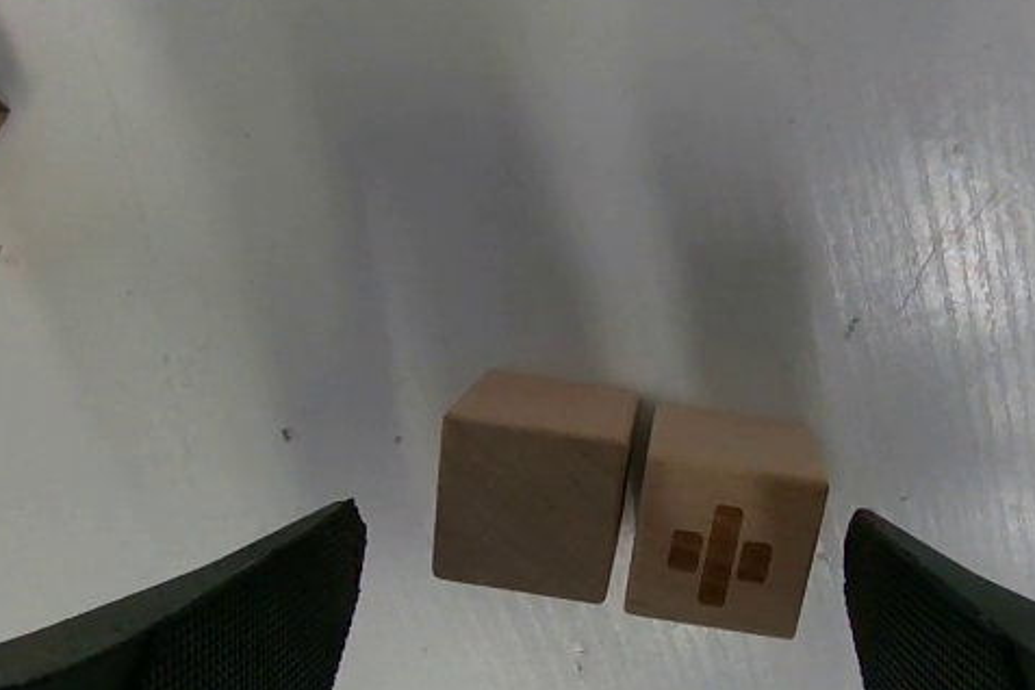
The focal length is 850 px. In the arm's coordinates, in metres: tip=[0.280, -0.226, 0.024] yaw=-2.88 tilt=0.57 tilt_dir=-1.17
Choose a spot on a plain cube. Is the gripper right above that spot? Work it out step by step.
Plain cube: pixel (537, 450)
Spot straight below the gripper: (598, 525)
Error right in the picture ≈ -0.008 m
Error up in the picture ≈ 0.017 m
Picture right, in the arm's axes = (cos(yaw), sin(yaw)) = (cos(-2.88), sin(-2.88)) = (-0.966, -0.259)
Picture up, in the arm's axes = (-sin(yaw), cos(yaw)) = (0.259, -0.966)
Move = error right × picture right + error up × picture up = -0.008 × (-0.966, -0.259) + 0.017 × (0.259, -0.966) = (0.012, -0.014) m
New position = tip + move = (0.280, -0.226) + (0.012, -0.014) = (0.292, -0.240) m
Length of the move = √(0.012² + (-0.014)²) = 0.018 m
Lined up (within 0.02 m)? 0.018 < 0.02, so yes
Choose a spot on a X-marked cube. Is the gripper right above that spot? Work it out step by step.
X-marked cube: pixel (734, 489)
Spot straight below the gripper: (598, 525)
Error right in the picture ≈ 0.023 m
Error up in the picture ≈ 0.010 m
Picture right, in the arm's axes = (cos(yaw), sin(yaw)) = (cos(-2.88), sin(-2.88)) = (-0.966, -0.259)
Picture up, in the arm's axes = (-sin(yaw), cos(yaw)) = (0.259, -0.966)
Move = error right × picture right + error up × picture up = 0.023 × (-0.966, -0.259) + 0.010 × (0.259, -0.966) = (-0.020, -0.016) m
New position = tip + move = (0.280, -0.226) + (-0.020, -0.016) = (0.260, -0.242) m
Length of the move = √((-0.020)² + (-0.016)²) = 0.026 m
Lined up (within 0.02 m)? 0.026 ≥ 0.02, so no
